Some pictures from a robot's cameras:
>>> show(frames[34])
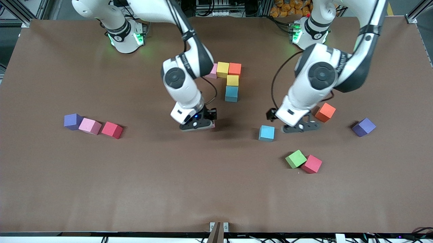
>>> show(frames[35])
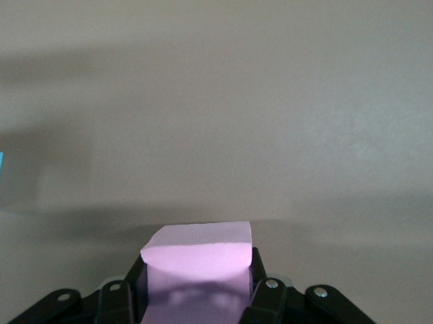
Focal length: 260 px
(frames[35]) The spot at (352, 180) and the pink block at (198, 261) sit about 174mm from each other.
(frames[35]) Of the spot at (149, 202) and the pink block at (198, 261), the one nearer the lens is the pink block at (198, 261).
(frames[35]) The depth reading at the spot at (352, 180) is 239mm.
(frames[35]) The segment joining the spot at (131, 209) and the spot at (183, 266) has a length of 139mm.
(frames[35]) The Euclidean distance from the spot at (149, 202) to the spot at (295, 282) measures 156mm.
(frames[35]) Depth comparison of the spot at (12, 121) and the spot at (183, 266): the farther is the spot at (12, 121).
